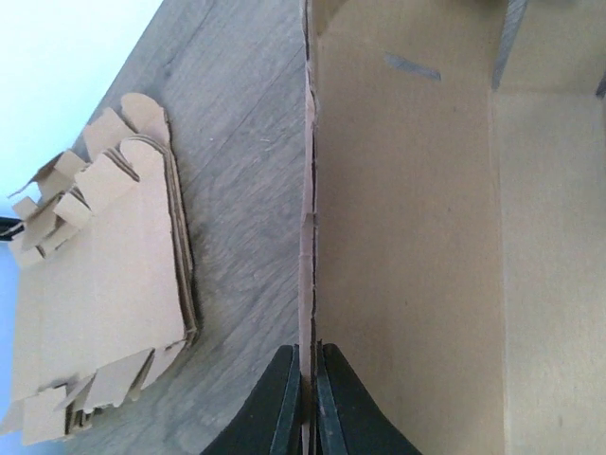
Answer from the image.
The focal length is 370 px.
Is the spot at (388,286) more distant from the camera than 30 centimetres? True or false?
false
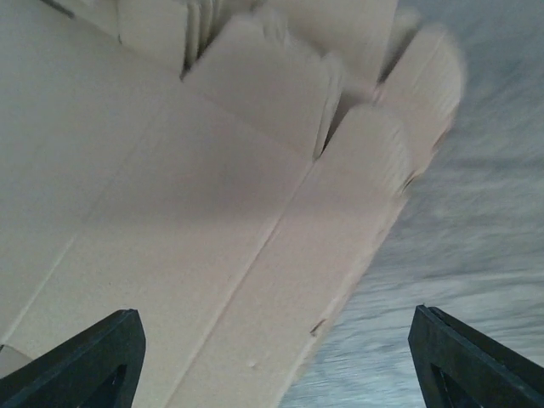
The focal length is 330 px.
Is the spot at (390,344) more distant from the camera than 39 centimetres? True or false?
false
